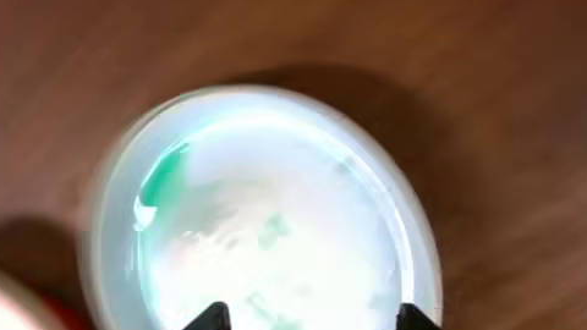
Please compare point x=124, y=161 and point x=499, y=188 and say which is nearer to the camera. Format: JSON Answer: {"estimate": "point x=499, y=188"}
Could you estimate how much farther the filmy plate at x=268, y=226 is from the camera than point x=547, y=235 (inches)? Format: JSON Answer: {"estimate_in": 1.4}
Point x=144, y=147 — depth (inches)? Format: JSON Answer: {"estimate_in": 9.0}
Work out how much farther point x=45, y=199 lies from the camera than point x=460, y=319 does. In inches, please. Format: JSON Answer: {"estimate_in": 2.8}
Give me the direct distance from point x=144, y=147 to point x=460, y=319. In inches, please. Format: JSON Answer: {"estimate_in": 7.5}
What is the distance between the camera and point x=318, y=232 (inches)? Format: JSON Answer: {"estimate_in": 8.0}
